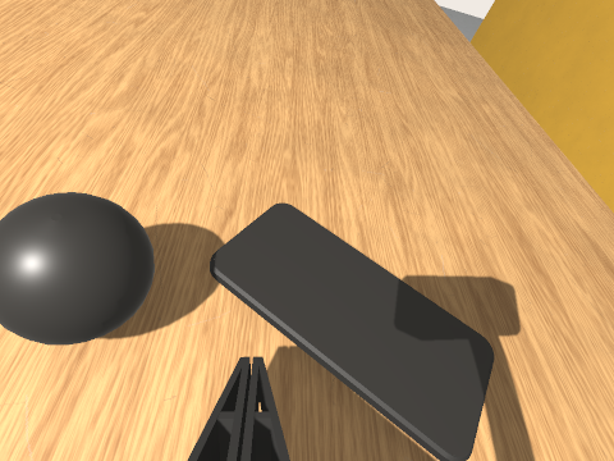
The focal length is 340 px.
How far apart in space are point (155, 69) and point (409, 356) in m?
0.291

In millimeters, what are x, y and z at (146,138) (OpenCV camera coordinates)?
(-109, -62, 226)

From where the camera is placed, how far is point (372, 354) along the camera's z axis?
0.162m

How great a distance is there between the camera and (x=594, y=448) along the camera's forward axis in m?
0.173

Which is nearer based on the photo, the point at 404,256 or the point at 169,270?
the point at 169,270

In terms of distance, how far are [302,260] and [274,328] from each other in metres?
0.040

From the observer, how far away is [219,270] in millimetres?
167

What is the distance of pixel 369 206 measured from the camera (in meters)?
0.244

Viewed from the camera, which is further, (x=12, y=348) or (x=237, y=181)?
(x=237, y=181)

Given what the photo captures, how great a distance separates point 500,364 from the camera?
189 mm

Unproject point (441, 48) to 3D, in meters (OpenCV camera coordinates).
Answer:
(0.205, -0.281, 0.545)

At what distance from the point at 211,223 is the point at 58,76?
177 mm

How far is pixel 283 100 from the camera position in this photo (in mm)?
309

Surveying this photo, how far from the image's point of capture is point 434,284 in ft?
0.699

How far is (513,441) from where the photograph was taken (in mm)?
163

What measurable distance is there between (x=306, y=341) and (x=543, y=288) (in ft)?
0.580
